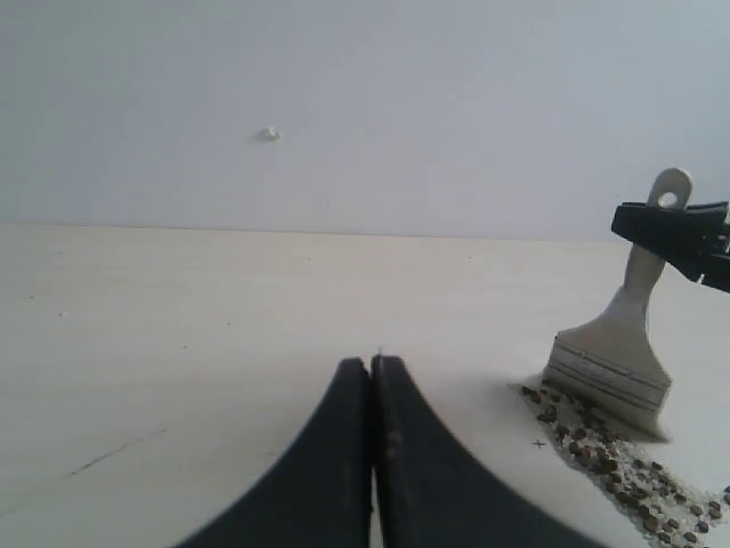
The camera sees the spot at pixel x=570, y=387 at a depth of 471 millimetres.
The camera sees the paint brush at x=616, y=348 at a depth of 431 millimetres.
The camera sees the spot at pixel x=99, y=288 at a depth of 529 millimetres.
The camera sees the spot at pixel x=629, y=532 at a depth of 349 millimetres.
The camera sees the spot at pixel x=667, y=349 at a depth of 591 millimetres.
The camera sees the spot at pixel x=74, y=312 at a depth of 485 millimetres.
